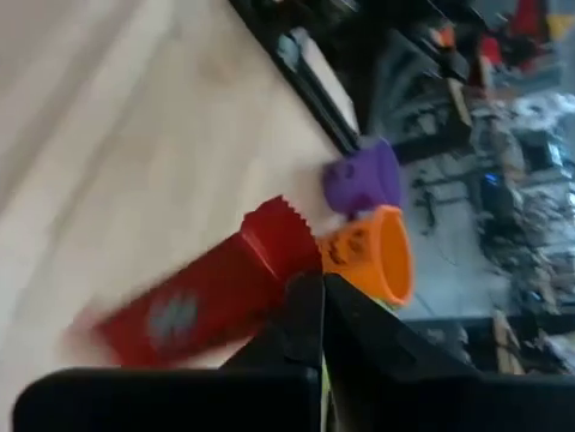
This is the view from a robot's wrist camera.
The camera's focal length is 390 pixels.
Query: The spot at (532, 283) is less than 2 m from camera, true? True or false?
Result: false
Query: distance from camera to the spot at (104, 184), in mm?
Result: ~382 mm
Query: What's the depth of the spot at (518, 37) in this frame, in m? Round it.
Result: ~3.99 m
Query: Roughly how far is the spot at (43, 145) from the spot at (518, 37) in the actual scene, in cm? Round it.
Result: ~483 cm
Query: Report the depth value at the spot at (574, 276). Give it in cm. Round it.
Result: ~376 cm
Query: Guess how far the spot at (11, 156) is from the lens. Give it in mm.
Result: ~317 mm
